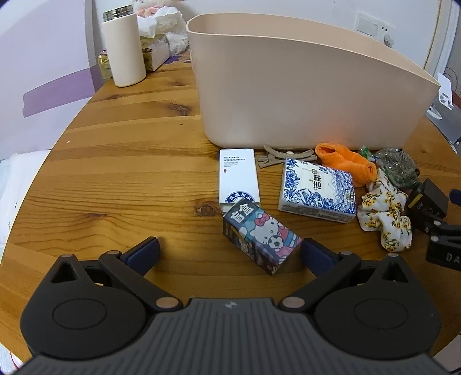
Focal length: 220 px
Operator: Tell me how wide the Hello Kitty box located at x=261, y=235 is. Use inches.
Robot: 1.2 inches.
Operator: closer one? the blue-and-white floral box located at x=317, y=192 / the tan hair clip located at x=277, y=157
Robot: The blue-and-white floral box.
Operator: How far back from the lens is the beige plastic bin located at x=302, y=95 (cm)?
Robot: 15.4 centimetres.
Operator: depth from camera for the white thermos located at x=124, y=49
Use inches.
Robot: 10.9 inches.
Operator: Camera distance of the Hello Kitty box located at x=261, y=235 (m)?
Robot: 0.135 metres.
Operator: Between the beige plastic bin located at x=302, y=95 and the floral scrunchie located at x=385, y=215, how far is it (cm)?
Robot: 11.9 centimetres.
